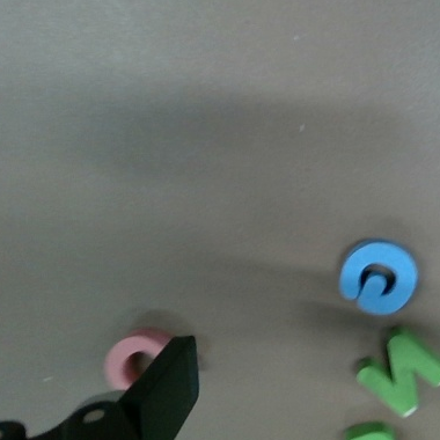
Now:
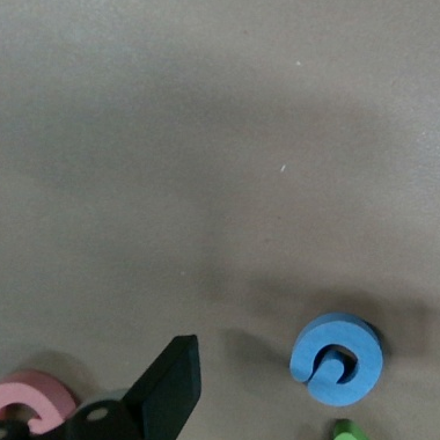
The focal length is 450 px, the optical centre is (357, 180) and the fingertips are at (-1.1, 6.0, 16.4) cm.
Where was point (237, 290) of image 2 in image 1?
[285, 235]
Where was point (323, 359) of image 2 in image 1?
[367, 278]
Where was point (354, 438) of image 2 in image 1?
[406, 338]
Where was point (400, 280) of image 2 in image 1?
[418, 202]
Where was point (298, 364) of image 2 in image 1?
[345, 285]
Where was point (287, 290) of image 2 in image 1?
[325, 227]
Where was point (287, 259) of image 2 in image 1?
[322, 202]
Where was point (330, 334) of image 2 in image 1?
[368, 255]
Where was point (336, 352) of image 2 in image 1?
[376, 270]
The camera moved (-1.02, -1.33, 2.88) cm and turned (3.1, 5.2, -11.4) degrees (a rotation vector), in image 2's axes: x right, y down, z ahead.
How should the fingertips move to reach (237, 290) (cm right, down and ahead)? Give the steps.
In image 1: (285, 235)
Lens distortion: small
Without the rotation = (285, 235) rotated by (-3.1, -5.2, 11.4) degrees = (230, 241)
Parallax in y = 241 − 290 = -49 px
Pixels from centre = 241 − 180 = 61 px
Depth = (focal length × move down − pixels from centre × move ahead) ÷ parallax = (450 × (-1.33) − 61 × 2.88) ÷ (-49) = (-598.5 − 175.68) ÷ (-49) = -774.18 ÷ (-49) = 15.8 cm
Right of the camera = (x − centre x) × depth ÷ focal length = (237 − 357) × 15.8 ÷ 450 = -4.2 cm
Down from the camera = (y − centre y) × depth ÷ focal length = (290 − 180) × 15.8 ÷ 450 = 3.9 cm
From the fingertips = (right, down, depth) − fingertips = (-4.2, 3.9, 15.8) − (-1.1, 6.0, 16.4) = (-3.1, -2.1, -0.6) cm
If I closed now, would that point be between the fingertips? no
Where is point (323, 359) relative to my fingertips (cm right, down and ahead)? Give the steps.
In image 1: (367, 278)
Lens distortion: small
Without the rotation = (367, 278) rotated by (-3.1, -5.2, 11.4) degrees = (304, 300)
Parallax in y = 300 − 359 = -59 px
Pixels from centre = 300 − 180 = 120 px
Depth = (focal length × move down − pixels from centre × move ahead) ÷ parallax = (450 × (-1.33) − 120 × 2.88) ÷ (-59) = (-598.5 − 345.6) ÷ (-59) = -944.1 ÷ (-59) = 16.0 cm
Right of the camera = (x − centre x) × depth ÷ focal length = (323 − 357) × 16.0 ÷ 450 = -1.2 cm
Down from the camera = (y − centre y) × depth ÷ focal length = (359 − 180) × 16.0 ÷ 450 = 6.4 cm
From the fingertips = (right, down, depth) − fingertips = (-1.2, 6.4, 16.0) − (-1.1, 6.0, 16.4) = (-0.1, 0.4, -0.4) cm
If I closed now, would that point be between the fingertips? yes
